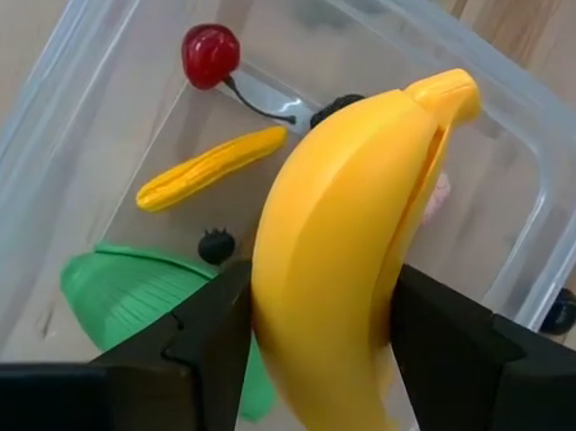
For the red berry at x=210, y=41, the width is 0.8 inches.
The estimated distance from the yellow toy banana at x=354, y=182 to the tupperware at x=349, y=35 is 5.2 inches.
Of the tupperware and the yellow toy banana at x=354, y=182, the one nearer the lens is the yellow toy banana.
